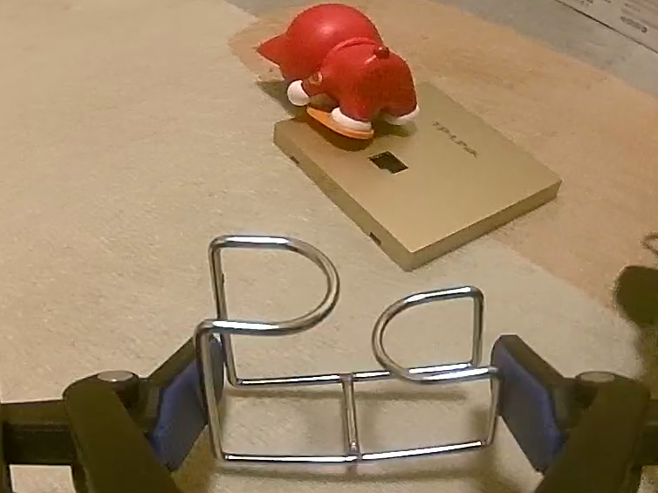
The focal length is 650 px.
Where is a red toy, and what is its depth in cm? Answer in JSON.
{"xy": [334, 58], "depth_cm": 25.4}
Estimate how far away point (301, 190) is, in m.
0.24
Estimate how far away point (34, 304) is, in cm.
18.0
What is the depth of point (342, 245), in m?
0.22
